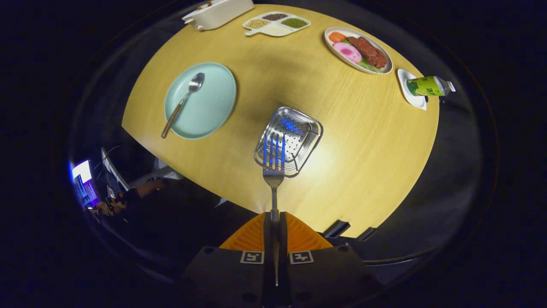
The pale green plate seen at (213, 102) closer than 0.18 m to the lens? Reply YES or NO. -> NO
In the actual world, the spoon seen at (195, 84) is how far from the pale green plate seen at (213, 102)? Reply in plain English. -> Straight-line distance, the spoon seen at (195, 84) to the pale green plate seen at (213, 102): 0.083 m.
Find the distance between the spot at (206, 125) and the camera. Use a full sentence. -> Seen from the camera, the spot at (206, 125) lies at a depth of 0.283 m.
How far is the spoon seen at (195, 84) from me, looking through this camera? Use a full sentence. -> In camera coordinates, the spoon seen at (195, 84) has a depth of 0.246 m.
